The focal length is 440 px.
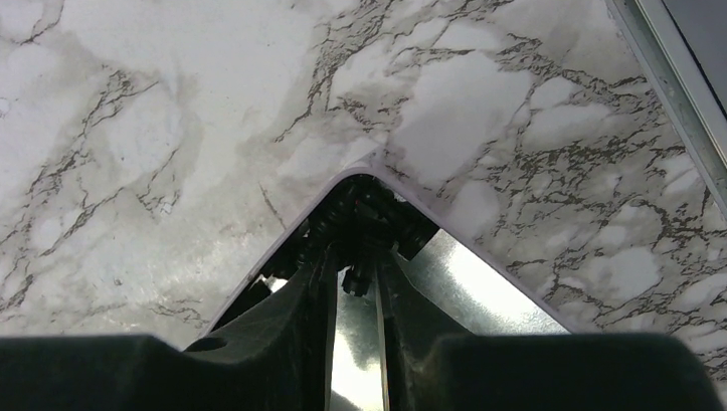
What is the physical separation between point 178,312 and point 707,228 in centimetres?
22.2

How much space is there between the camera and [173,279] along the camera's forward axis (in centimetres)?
18.6

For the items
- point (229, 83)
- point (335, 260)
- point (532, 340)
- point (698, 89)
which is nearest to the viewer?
point (532, 340)

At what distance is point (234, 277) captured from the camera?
7.26 inches

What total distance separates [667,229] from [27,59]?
10.50 inches

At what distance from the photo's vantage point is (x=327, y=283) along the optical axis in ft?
0.399

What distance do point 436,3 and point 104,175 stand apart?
0.150 metres

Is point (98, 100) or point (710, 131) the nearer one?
point (98, 100)

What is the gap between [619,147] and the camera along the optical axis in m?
0.169

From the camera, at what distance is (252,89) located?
0.567ft

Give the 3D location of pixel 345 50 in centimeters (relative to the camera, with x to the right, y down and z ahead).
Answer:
(-0.7, -6.0, 16.9)

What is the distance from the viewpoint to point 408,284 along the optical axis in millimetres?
109

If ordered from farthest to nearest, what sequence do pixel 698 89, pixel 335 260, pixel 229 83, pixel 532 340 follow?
pixel 698 89, pixel 229 83, pixel 335 260, pixel 532 340

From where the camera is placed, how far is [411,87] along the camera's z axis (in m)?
0.170

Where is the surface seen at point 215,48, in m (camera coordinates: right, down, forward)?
(-0.058, -0.061, 0.171)

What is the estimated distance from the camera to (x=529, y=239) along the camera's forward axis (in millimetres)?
176

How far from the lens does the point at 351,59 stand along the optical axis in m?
0.169

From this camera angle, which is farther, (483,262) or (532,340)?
(483,262)

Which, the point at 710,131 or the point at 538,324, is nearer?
the point at 538,324

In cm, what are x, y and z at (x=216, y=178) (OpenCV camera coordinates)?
(-6.0, -1.1, 17.9)

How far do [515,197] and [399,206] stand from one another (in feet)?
0.158

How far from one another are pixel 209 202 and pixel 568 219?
0.480 ft

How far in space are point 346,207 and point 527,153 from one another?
75 mm
